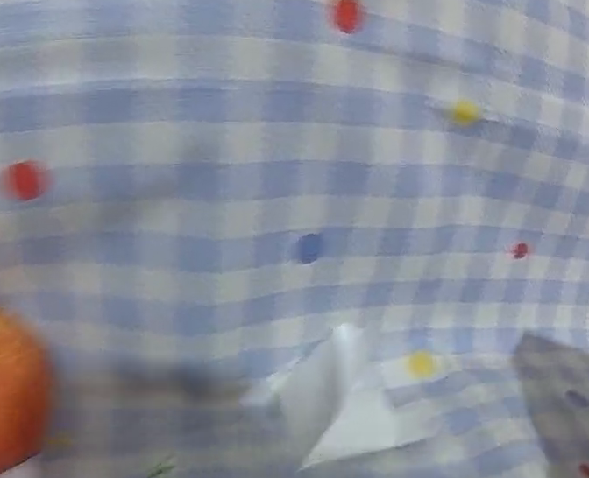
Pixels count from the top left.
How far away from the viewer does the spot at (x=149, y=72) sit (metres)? approximately 0.173 m
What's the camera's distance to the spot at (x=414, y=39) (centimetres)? approximately 20.5 cm
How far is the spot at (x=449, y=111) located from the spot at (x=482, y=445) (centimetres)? approximately 14.6 cm
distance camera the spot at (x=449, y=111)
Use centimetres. approximately 22.4 cm
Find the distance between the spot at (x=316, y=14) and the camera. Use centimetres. approximately 18.5 cm
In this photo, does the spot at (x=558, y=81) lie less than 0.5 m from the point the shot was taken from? yes
